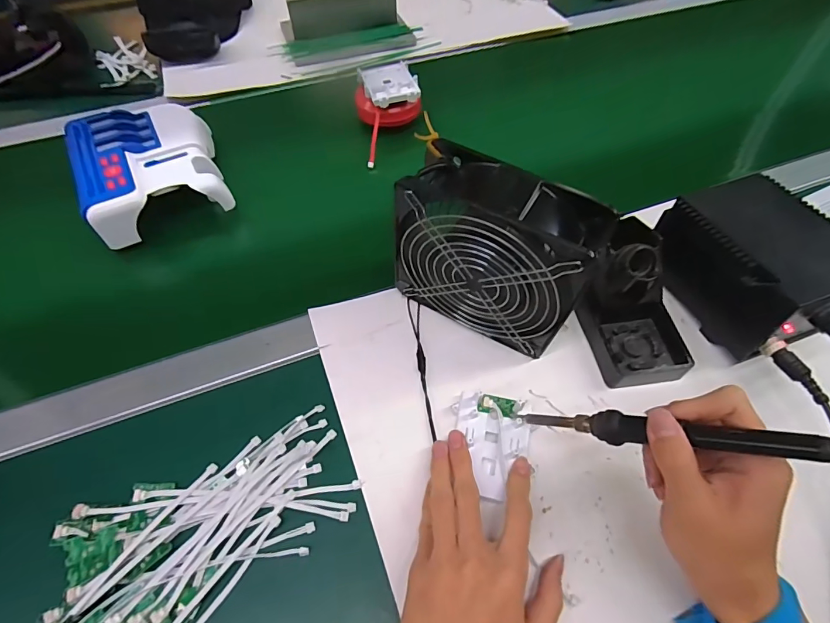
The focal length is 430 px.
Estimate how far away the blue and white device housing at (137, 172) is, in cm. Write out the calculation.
Opposite edges: (75, 191), (214, 144)
Real span ≈ 16.6 cm
Span in the image = √((214 − 75)² + (191 − 144)²) = 147 px
Distance = focal length × real span / span in the image = 430 × 16.6 / 147 = 48.6 cm
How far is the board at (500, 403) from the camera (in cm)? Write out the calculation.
Opposite edges: (477, 401), (520, 409)
Real span ≈ 3.6 cm
Span in the image = √((520 − 477)² + (409 − 401)²) = 44 px
Distance = focal length × real span / span in the image = 430 × 3.6 / 44 = 35.2 cm
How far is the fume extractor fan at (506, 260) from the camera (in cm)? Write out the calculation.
Opposite edges: (394, 185), (591, 276)
Real span ≈ 17.9 cm
Span in the image = √((591 − 394)² + (276 − 185)²) = 217 px
Distance = focal length × real span / span in the image = 430 × 17.9 / 217 = 35.5 cm
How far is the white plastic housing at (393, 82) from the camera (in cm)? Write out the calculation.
Opposite edges: (364, 91), (417, 80)
Real span ≈ 6.9 cm
Span in the image = √((417 − 364)² + (91 − 80)²) = 54 px
Distance = focal length × real span / span in the image = 430 × 6.9 / 54 = 54.9 cm
